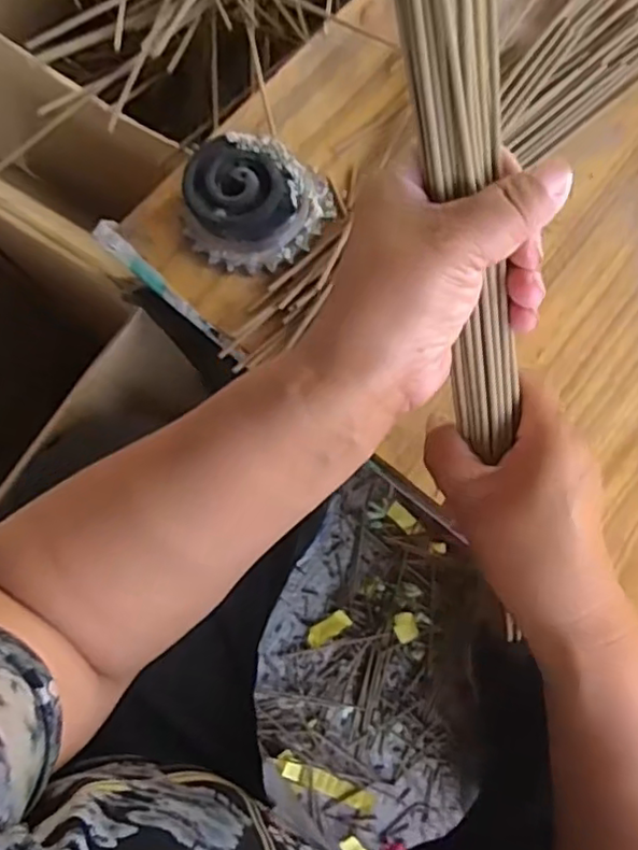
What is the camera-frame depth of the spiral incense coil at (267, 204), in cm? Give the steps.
Opposite edges: (180, 208), (335, 207)
Actual size across the line of sight ≈ 9.3 cm
Apparent size = √((335 - 180)² + (208 - 207)²) = 155 px
Focal length ≈ 670 px
Depth = focal length × actual size / apparent size = 670 × 9.3 / 155 = 40.2 cm
